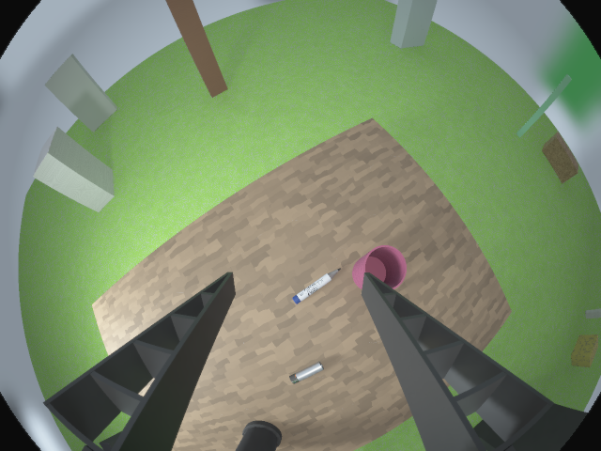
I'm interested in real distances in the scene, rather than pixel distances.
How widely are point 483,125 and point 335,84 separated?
1.40m

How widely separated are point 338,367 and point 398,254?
26.4 cm

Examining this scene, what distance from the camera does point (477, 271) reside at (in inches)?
15.71

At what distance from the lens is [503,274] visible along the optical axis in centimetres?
92.1

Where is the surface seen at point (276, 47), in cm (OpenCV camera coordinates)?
(-25.6, -190.3, 171.9)

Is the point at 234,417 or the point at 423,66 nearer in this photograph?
the point at 234,417

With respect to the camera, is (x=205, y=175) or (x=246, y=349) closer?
(x=246, y=349)

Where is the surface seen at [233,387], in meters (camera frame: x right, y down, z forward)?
(-0.150, 0.362, 0.365)

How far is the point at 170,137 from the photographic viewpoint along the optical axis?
1.41 m

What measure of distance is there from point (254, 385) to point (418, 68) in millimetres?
2612

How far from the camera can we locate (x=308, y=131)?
1301 mm

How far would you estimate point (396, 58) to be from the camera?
1574mm

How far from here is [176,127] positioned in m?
1.44

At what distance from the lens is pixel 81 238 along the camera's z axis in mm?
1224

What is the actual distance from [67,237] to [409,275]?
9.136 ft

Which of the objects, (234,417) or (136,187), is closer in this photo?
(234,417)

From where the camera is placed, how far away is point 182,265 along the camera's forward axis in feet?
1.50
